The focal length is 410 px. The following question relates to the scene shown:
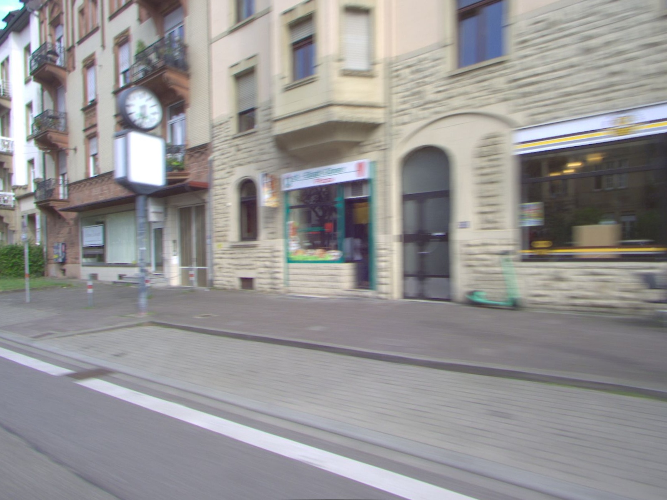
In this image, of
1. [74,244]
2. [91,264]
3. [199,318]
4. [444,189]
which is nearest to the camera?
[199,318]

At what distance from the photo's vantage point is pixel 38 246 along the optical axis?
945 inches

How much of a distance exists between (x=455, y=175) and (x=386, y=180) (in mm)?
1729

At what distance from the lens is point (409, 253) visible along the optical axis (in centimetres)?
1040

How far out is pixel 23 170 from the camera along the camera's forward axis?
1070 inches

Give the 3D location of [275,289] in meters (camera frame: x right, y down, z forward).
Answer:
(-1.80, 1.18, 12.68)

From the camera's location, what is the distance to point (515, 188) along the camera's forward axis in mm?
8536

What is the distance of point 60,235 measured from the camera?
23592mm

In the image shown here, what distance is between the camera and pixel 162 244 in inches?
700

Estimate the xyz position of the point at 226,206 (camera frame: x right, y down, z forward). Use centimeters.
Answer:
(-373, -144, 1427)

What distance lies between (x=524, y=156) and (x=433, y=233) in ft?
8.35

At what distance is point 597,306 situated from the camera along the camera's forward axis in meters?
7.62

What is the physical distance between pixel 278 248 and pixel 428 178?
16.5 feet

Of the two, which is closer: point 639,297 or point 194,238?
point 639,297

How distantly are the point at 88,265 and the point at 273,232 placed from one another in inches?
544

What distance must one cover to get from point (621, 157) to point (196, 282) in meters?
14.4

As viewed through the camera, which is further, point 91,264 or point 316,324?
point 91,264

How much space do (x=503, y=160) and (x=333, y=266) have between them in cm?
498

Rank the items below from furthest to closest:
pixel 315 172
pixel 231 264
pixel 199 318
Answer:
1. pixel 231 264
2. pixel 315 172
3. pixel 199 318

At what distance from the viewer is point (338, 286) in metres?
11.2

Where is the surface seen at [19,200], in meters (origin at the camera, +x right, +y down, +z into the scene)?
(-20.84, -3.15, 27.06)

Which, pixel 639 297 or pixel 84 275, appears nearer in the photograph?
pixel 639 297

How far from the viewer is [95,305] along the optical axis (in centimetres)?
1131
